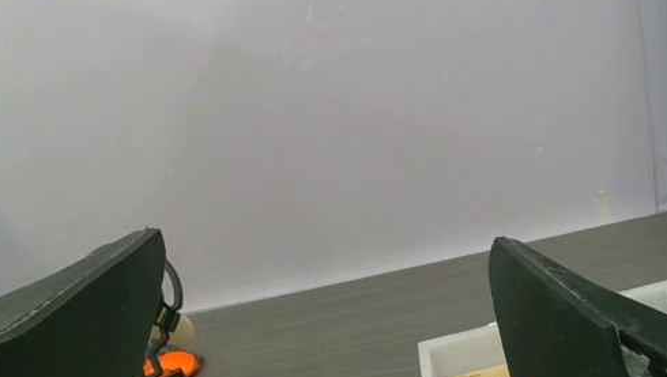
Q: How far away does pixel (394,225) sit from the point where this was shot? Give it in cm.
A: Looks like 84.9 centimeters.
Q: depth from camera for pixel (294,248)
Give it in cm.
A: Roughly 89.3 centimeters from the viewpoint.
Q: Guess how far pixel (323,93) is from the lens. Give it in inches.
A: Roughly 30.8 inches.
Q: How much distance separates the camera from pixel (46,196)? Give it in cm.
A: About 92.7 centimeters.
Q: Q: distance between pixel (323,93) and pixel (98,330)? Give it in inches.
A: Best guess: 27.1 inches.
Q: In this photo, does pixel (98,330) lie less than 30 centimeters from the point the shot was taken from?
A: Yes
